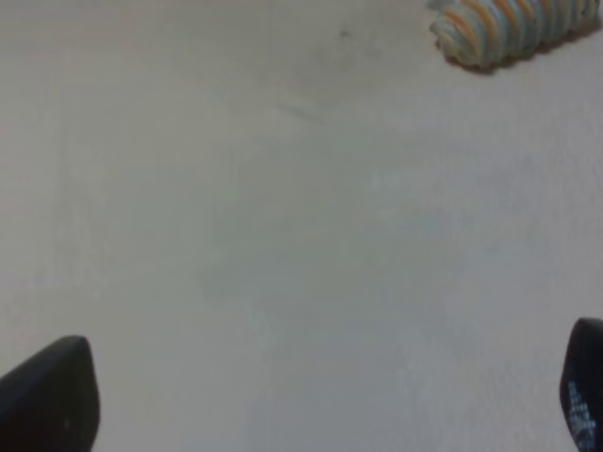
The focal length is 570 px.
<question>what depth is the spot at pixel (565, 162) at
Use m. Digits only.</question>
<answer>0.425</answer>
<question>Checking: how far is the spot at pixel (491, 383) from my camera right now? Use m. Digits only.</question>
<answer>0.340</answer>
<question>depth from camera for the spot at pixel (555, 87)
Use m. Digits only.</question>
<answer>0.464</answer>
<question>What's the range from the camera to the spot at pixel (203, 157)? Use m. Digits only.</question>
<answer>0.434</answer>
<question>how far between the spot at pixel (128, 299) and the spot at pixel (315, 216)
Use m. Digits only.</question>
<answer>0.137</answer>
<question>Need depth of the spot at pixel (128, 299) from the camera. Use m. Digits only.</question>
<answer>0.374</answer>
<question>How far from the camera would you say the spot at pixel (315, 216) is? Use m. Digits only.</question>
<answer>0.405</answer>
